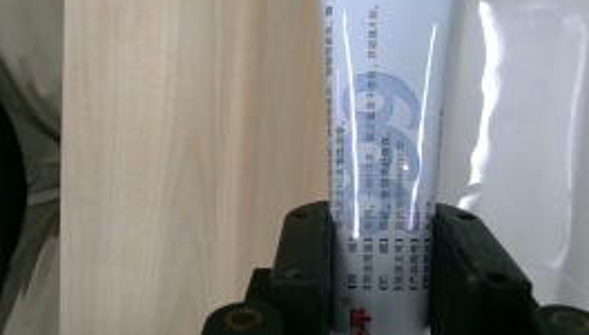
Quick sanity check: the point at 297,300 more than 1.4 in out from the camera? yes
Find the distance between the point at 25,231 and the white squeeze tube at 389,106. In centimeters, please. 35.3 cm
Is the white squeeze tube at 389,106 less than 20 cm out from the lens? yes
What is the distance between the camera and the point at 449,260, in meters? 0.083 m
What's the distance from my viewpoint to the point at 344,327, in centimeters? 9.2 cm
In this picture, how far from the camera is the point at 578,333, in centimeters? 6.3 cm
